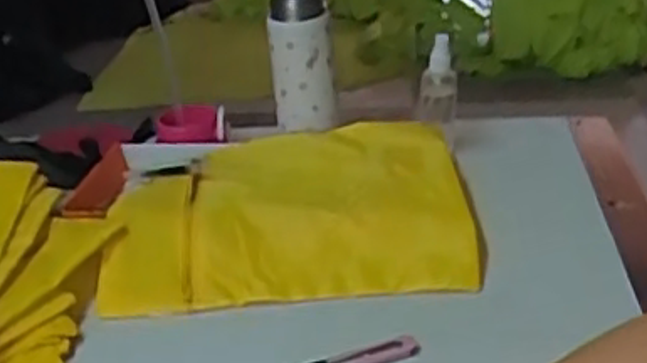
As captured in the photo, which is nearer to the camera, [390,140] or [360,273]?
[360,273]

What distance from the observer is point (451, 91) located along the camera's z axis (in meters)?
1.021

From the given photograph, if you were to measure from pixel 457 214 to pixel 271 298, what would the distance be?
180mm

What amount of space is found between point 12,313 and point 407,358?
30.8cm

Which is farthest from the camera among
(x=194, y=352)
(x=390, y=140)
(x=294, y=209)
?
(x=390, y=140)

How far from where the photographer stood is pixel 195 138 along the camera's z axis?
1.031 metres

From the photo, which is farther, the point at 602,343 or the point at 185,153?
the point at 185,153

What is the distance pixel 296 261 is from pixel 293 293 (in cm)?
2.8

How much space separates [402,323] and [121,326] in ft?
0.759

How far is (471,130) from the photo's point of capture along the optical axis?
107.5 centimetres

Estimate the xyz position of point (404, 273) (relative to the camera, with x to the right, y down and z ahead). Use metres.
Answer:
(0.070, 0.079, 0.811)

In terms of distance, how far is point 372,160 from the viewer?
971 millimetres

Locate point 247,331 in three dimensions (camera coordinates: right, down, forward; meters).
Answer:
(-0.061, 0.121, 0.760)

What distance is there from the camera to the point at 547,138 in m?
1.137

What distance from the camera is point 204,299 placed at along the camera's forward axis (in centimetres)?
79.9

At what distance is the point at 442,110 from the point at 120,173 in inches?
14.36

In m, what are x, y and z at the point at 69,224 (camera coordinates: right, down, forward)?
(-0.235, 0.040, 0.880)

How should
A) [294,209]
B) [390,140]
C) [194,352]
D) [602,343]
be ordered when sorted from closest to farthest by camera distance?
[602,343], [194,352], [294,209], [390,140]

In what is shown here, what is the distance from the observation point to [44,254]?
2.917ft

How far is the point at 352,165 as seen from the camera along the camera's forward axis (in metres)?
0.970

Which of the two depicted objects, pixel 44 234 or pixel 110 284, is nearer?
pixel 110 284

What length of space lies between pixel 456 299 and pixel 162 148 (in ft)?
1.330

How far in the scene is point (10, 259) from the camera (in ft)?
2.793
